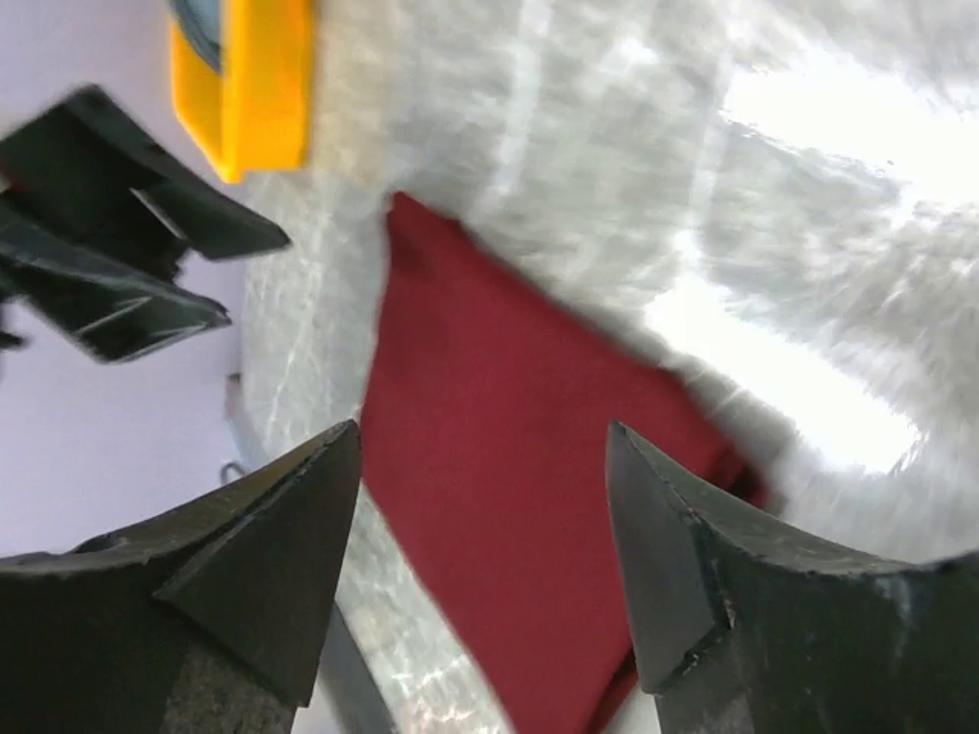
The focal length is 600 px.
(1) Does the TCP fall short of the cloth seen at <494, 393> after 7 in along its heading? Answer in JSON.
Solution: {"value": false}
